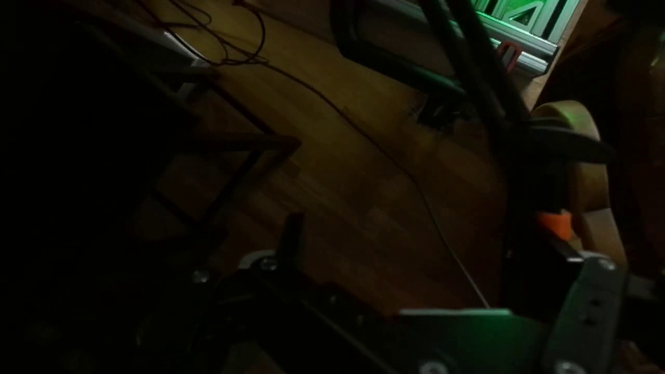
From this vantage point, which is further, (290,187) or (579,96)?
(290,187)

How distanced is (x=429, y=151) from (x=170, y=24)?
95.2 centimetres

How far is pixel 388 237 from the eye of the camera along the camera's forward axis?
1268 mm

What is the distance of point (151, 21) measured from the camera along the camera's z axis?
123.4 cm

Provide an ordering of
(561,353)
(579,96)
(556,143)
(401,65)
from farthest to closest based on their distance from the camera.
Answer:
(579,96), (401,65), (556,143), (561,353)

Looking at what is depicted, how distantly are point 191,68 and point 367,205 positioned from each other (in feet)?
2.265

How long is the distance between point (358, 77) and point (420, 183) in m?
0.399

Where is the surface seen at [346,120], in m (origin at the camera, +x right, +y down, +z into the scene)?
(0.034, -0.222, 1.248)

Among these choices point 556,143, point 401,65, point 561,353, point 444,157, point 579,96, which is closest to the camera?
point 561,353

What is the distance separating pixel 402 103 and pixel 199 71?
640mm

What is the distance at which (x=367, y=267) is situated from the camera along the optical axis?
1283 mm

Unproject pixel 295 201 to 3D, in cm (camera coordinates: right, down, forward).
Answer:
(-13.5, 4.4, 128.5)

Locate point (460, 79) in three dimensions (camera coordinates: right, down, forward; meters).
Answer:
(0.070, -0.062, 0.216)

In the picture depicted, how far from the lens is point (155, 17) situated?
1.236 metres

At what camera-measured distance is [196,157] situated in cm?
130.5

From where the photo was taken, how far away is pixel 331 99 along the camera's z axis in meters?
1.245

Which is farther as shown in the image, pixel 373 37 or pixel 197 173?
pixel 197 173

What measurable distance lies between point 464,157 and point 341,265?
539mm

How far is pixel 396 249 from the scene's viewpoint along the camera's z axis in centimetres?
126.9

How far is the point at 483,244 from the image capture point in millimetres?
1246

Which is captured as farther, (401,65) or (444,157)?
(444,157)

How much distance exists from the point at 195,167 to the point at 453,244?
0.906 metres

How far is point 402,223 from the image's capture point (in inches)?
49.65
